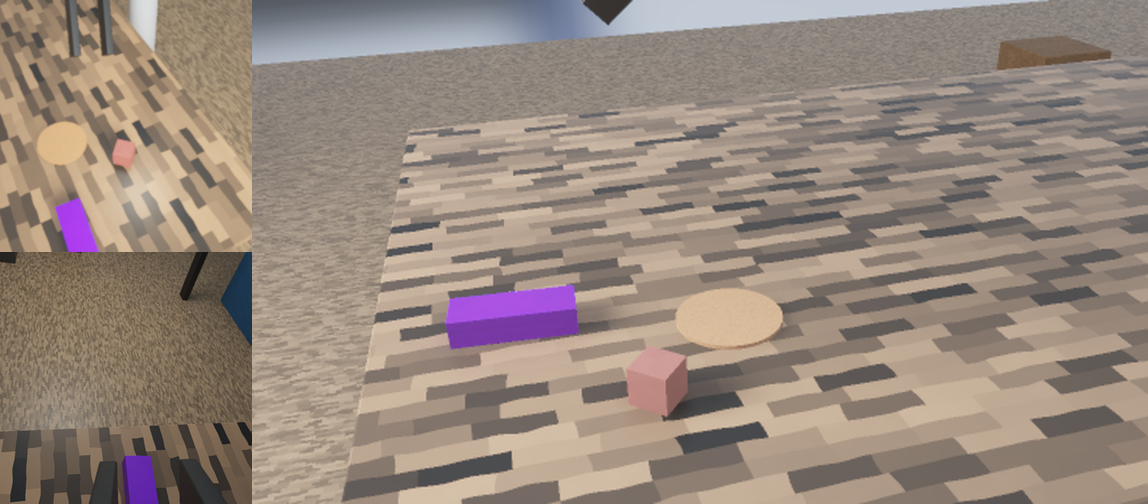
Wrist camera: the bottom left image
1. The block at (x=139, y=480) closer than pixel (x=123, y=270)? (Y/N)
Y
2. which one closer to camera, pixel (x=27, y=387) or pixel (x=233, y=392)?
pixel (x=27, y=387)
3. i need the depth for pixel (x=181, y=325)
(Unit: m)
roughly 2.08 m
